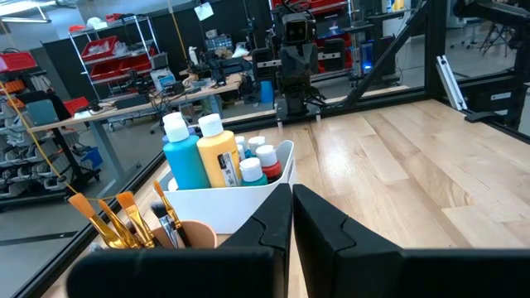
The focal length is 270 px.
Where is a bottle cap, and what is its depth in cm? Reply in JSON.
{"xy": [210, 124], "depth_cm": 33.1}
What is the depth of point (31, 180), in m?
2.568
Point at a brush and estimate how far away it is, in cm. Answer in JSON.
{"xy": [78, 199], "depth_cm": 17.8}
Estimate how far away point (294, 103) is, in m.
0.741
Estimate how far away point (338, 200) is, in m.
0.401
